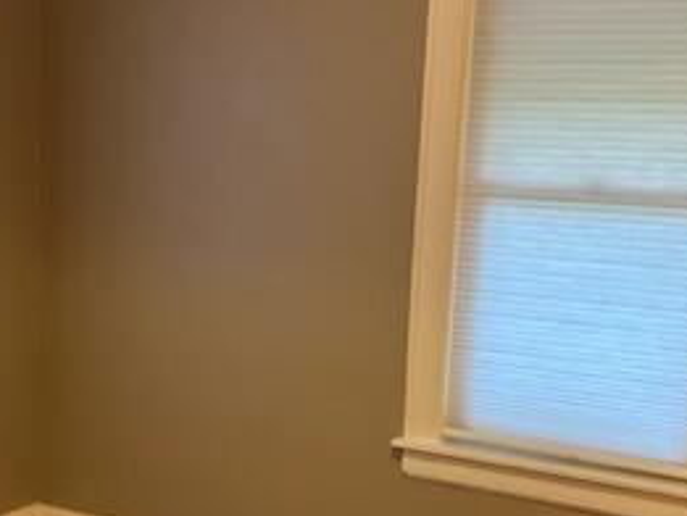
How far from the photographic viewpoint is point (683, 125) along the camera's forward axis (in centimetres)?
305

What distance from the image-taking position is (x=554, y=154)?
3200 mm

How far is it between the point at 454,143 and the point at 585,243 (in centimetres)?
44

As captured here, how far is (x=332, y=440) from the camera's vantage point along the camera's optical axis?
3.54m

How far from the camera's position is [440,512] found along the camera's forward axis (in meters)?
3.40

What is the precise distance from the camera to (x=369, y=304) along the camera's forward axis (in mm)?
3453

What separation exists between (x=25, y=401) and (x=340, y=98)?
1.48 meters

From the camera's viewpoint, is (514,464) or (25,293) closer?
(514,464)

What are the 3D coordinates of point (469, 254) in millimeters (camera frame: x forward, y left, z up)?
(3316, -334, 6)

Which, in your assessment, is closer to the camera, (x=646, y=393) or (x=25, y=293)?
(x=646, y=393)

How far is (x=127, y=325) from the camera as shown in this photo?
3.85 metres

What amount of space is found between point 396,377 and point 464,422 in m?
0.23

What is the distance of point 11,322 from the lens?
388 centimetres

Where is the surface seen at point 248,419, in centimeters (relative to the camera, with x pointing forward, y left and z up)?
(366, 29, -49)

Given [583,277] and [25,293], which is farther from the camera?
[25,293]

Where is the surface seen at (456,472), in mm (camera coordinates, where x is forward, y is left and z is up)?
(3366, -311, -592)

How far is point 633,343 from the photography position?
3.13 meters

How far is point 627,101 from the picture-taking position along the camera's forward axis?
122 inches

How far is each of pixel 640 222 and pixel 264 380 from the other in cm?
119

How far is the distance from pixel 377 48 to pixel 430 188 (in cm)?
41

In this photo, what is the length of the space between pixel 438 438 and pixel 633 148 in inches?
36.5
